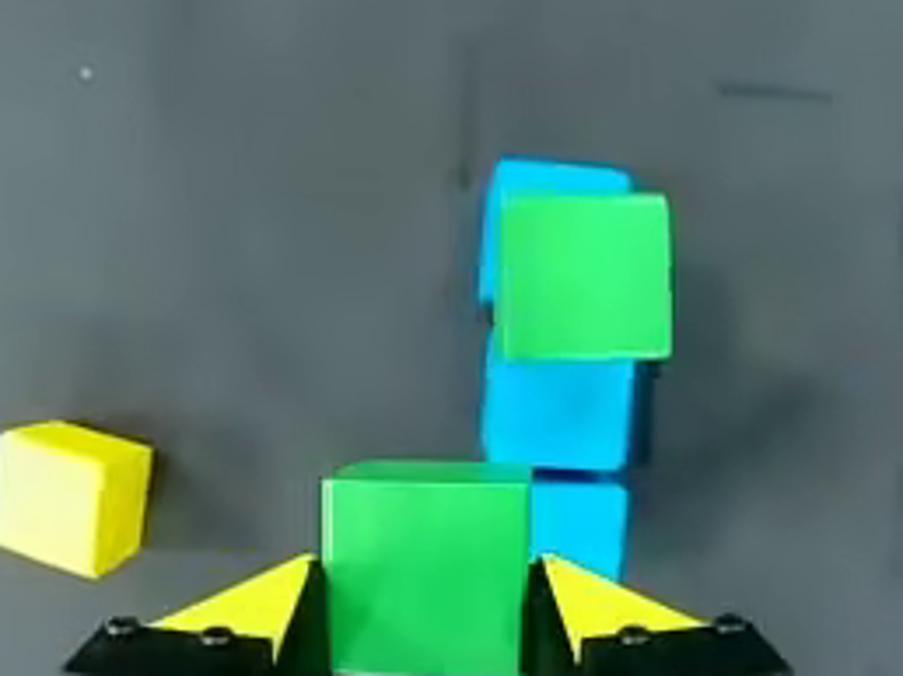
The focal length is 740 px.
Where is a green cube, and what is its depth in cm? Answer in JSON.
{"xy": [582, 295], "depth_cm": 12.7}
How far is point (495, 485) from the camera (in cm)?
9.9
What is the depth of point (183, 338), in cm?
18.4
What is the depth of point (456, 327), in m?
0.184
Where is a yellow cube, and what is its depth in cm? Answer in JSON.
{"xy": [68, 481], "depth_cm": 15.2}
